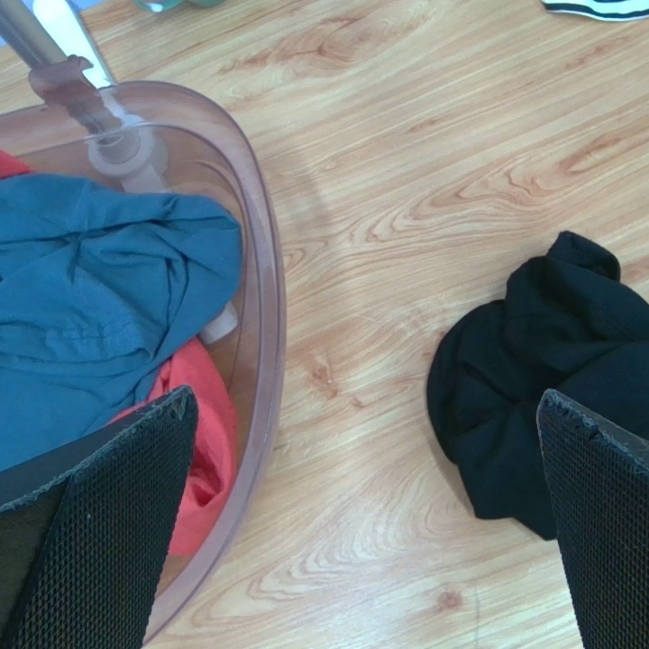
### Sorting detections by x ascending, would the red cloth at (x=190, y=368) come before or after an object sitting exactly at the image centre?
Before

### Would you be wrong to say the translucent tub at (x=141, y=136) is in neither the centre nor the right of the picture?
No

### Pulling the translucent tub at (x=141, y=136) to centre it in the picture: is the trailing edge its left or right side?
Left

